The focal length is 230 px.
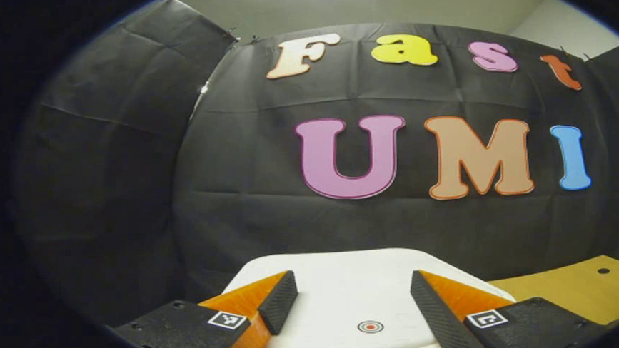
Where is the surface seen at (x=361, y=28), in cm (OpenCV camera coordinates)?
(17.7, -70.7, 75.0)

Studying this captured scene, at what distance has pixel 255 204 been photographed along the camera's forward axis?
0.705m

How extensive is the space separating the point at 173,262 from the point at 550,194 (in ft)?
4.319

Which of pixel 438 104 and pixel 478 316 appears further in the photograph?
pixel 438 104

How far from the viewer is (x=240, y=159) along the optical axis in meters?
0.747

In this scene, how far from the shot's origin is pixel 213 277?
704 mm

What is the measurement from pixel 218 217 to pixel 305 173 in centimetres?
35.8

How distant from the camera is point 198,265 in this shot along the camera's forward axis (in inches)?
28.45

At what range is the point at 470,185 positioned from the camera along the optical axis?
1.663 feet

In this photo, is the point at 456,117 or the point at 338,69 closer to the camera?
the point at 456,117

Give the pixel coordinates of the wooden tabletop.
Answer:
(577, 289)

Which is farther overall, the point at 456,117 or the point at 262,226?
the point at 262,226

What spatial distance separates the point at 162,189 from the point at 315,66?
2.476 ft

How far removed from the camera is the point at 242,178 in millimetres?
732

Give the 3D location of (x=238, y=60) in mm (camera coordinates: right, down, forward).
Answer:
(-361, -596, 907)

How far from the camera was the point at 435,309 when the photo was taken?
0.080m

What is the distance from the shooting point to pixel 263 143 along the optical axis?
738mm

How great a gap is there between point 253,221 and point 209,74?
78.2 centimetres
